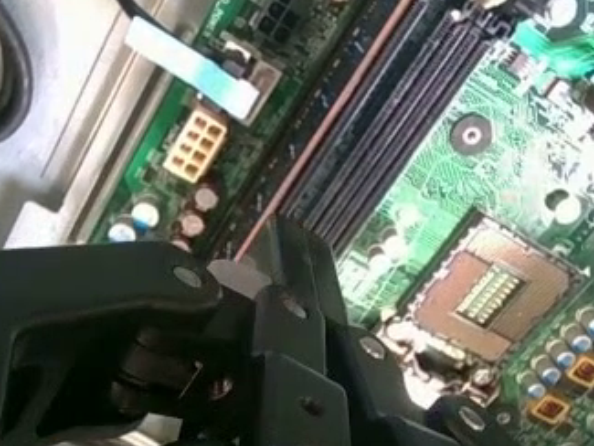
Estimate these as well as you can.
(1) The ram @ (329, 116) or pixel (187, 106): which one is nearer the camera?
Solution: the ram @ (329, 116)
